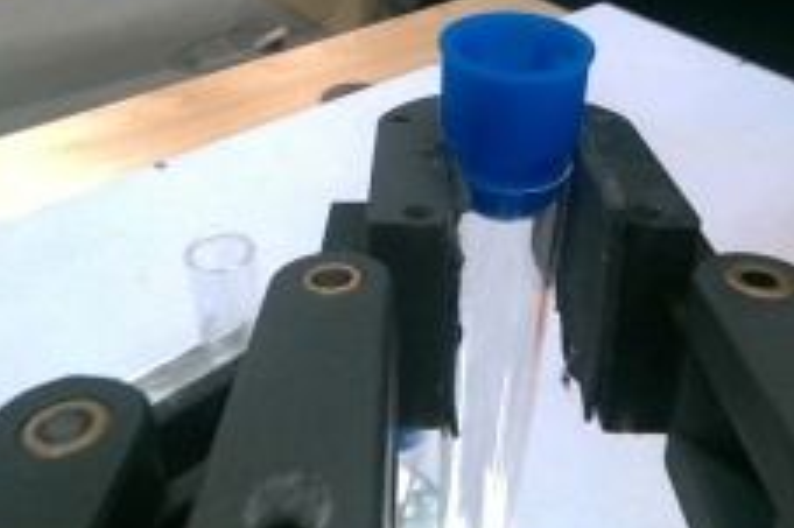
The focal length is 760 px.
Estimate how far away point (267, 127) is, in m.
0.42
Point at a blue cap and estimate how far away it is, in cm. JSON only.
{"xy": [515, 110], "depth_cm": 8.9}
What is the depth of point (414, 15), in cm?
62.1
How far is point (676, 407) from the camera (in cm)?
8.1
